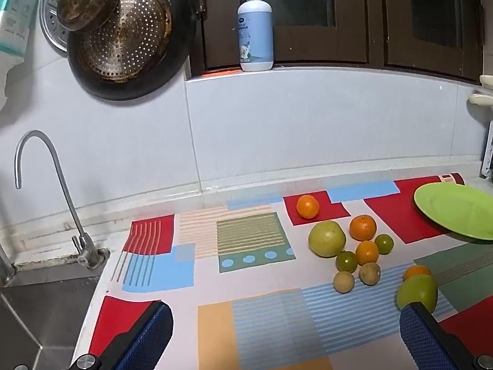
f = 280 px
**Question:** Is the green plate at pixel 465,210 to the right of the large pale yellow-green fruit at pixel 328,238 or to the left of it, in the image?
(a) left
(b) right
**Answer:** b

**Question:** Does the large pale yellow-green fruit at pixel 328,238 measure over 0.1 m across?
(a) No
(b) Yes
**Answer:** a

